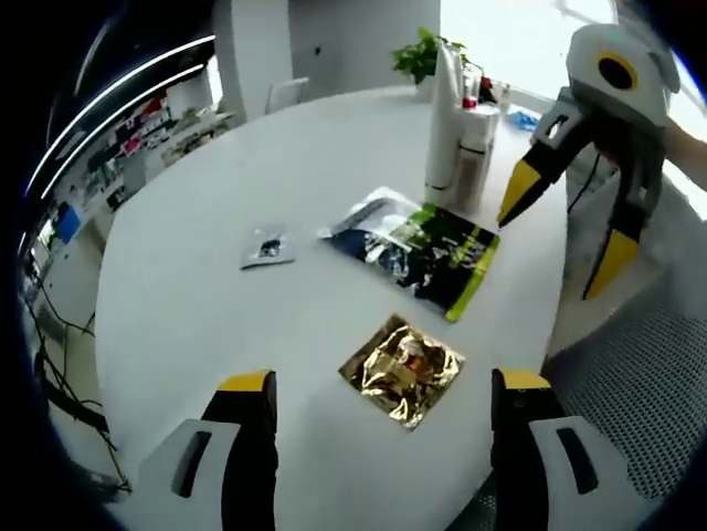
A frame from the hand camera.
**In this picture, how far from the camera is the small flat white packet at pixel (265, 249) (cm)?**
Approximately 22.6 cm

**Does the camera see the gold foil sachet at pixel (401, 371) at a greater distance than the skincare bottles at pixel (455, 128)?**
No

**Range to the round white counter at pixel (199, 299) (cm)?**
Approximately 18.8 cm

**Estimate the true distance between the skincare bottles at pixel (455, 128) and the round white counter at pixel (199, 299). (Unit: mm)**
Approximately 302 mm

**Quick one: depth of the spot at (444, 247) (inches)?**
Approximately 8.5 in

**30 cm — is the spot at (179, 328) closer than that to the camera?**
Yes

